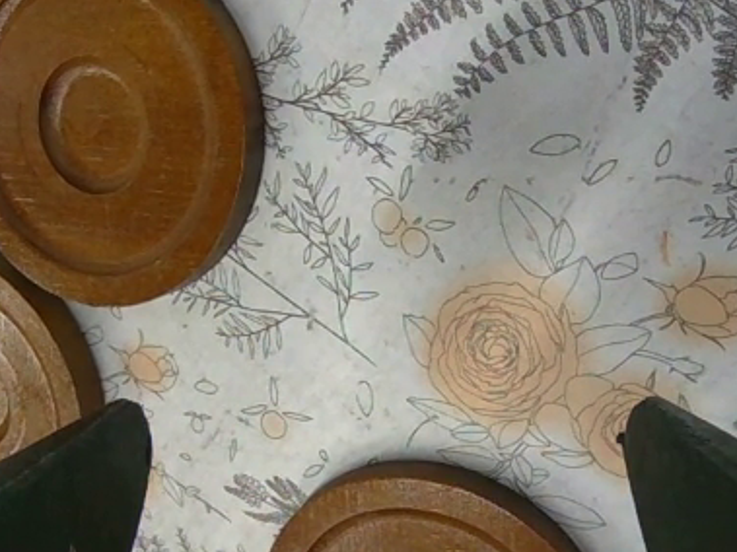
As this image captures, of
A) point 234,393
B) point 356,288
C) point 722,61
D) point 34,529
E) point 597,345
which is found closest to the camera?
point 34,529

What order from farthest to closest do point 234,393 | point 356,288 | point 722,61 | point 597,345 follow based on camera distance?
point 234,393 → point 356,288 → point 597,345 → point 722,61

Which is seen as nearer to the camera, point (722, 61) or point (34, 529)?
point (34, 529)

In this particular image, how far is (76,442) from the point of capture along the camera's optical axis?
11.8 centimetres

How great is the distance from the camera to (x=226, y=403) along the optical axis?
0.267 m

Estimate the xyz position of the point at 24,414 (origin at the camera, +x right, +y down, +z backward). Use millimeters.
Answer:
(-118, 48, -290)

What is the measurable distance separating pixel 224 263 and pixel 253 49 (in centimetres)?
6.3

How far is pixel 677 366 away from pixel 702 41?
0.259ft

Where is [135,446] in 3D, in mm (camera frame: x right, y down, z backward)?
(-39, 29, -141)

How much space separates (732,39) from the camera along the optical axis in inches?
7.57

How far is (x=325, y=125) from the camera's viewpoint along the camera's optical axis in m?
0.235

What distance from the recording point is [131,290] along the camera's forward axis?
25.9 centimetres

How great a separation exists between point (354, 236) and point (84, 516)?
0.134 metres

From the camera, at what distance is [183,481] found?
281mm

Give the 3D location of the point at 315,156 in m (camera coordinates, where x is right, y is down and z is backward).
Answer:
(-0.014, -0.033, -0.238)

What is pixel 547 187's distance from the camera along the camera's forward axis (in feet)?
0.705

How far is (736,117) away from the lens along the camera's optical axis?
0.640 ft

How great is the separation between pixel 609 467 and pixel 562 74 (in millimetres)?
104

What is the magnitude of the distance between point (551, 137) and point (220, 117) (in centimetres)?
9.0

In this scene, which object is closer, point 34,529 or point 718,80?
point 34,529

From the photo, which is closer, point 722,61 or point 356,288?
point 722,61

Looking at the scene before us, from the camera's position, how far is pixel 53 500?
0.354 feet

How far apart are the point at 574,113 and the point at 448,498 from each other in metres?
0.109
